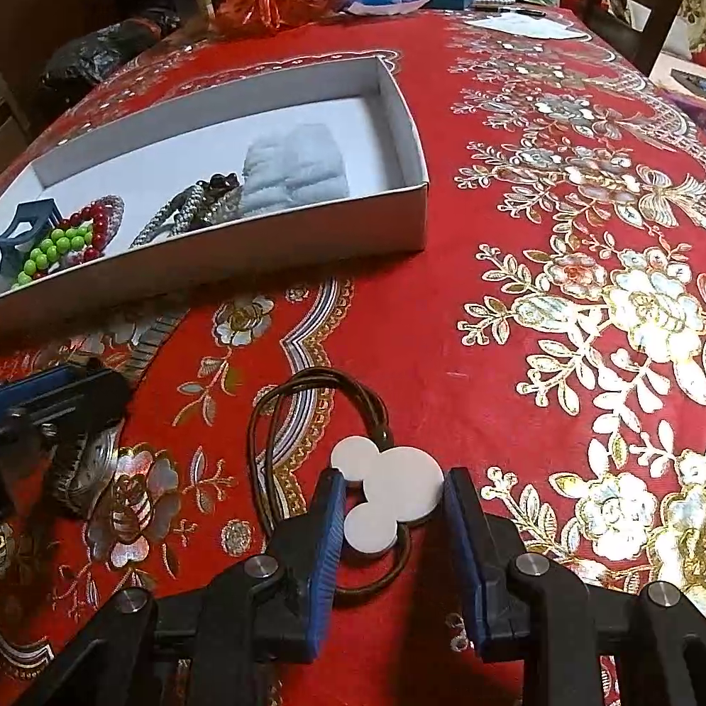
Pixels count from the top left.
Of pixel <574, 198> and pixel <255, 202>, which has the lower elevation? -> pixel <574, 198>
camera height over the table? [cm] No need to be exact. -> ~13 cm
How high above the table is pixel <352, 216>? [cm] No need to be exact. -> ~3 cm
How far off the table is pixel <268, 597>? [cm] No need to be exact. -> ~5 cm
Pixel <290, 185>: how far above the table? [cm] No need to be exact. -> ~4 cm
